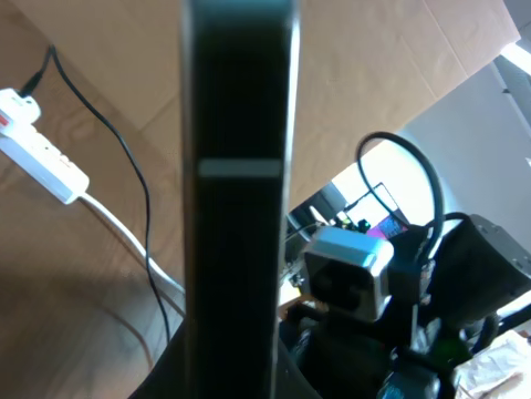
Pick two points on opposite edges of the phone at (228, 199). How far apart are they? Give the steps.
Actual size: about 1.4 cm
Endpoints: (184, 199), (287, 199)
Size in the image = 287 - 184 = 103 px
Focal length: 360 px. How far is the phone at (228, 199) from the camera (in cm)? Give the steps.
Distance = focal length * actual size / size in the image = 360 * 1.4 / 103 = 4.9 cm
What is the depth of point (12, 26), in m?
0.685
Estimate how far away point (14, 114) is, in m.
0.415
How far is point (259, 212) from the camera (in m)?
0.050
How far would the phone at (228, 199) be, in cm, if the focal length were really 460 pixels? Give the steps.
Distance = focal length * actual size / size in the image = 460 * 1.4 / 103 = 6.3 cm
